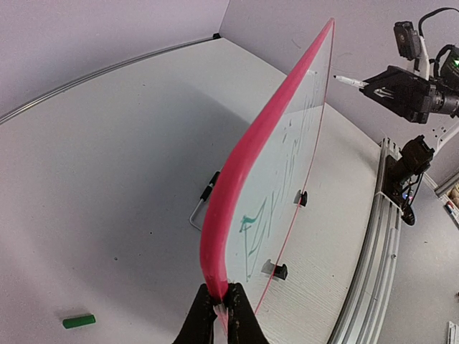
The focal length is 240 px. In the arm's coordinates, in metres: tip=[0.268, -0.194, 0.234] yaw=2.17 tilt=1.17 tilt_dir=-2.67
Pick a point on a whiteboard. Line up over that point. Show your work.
Whiteboard: at (260, 152)
Spot straight below the gripper: (172, 322)
Gap right in the image: about -0.005 m, ignoring height (the point only appears right of the landing spot because of the viewpoint)
Gap up in the image: about 0.029 m
Image right, in the arm's axes = (cos(yaw), sin(yaw)) = (cos(2.17), sin(2.17)) = (-0.564, 0.826)
Image up, in the arm's axes = (-sin(yaw), cos(yaw)) = (-0.826, -0.564)
Move = gap right * image right + gap up * image up = -0.005 * (-0.564, 0.826) + 0.029 * (-0.826, -0.564) = (-0.021, -0.020) m
Target = tip + move = (0.268, -0.194) + (-0.021, -0.020) = (0.247, -0.214) m
Length of the move = sqrt((-0.021)^2 + (-0.020)^2) = 0.029 m
Lined up before the move (within 0.02 m)? 0.029 >= 0.02, so no
